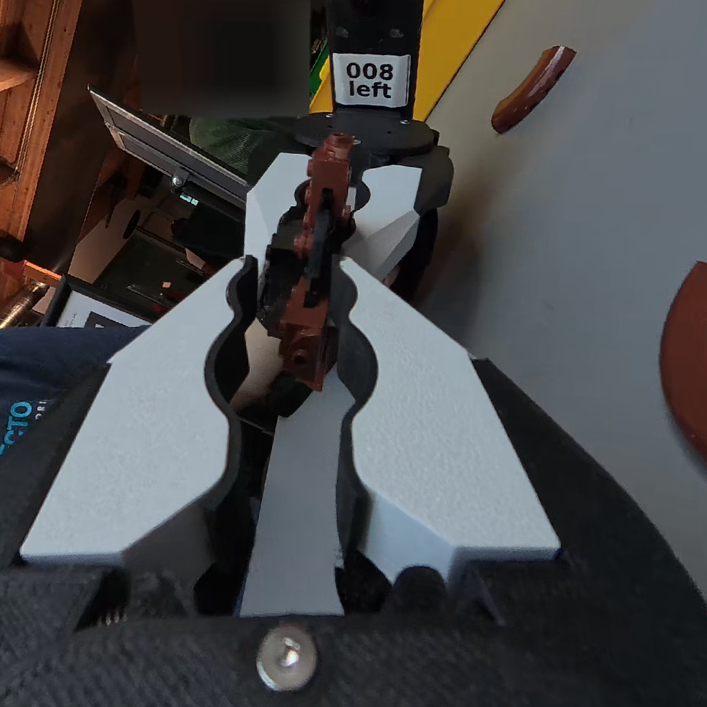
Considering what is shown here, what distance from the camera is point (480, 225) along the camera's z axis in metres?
0.279

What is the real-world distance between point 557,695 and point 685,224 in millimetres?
151

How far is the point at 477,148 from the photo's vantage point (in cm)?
32.7

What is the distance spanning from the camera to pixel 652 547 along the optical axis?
2.82 inches

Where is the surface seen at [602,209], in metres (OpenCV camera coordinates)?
(0.090, -0.055, 0.195)

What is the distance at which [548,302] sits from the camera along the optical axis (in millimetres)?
203

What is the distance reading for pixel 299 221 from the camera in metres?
0.157

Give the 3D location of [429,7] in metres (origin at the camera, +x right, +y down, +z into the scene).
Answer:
(0.060, -0.287, 0.401)

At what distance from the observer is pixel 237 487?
0.077 metres

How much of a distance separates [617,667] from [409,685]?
0.075ft

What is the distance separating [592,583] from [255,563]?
13.32 inches

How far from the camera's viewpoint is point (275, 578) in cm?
32.3

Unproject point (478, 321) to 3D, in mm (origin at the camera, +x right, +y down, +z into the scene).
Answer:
(55, -17, 241)

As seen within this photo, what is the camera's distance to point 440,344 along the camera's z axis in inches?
3.99

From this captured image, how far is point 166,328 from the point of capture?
100mm
